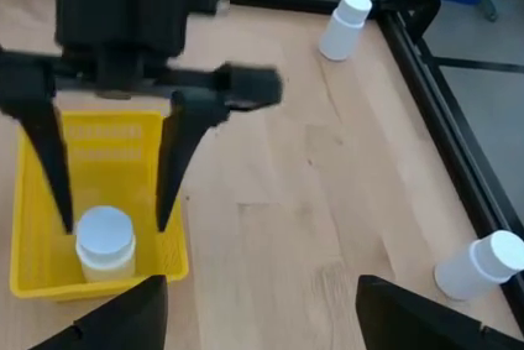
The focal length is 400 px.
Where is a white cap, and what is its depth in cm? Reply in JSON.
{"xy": [105, 240], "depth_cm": 25.4}
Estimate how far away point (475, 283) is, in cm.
34.4
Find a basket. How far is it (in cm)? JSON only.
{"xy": [36, 265], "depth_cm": 29.3}
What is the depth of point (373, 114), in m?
0.47
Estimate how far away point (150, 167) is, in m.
0.36
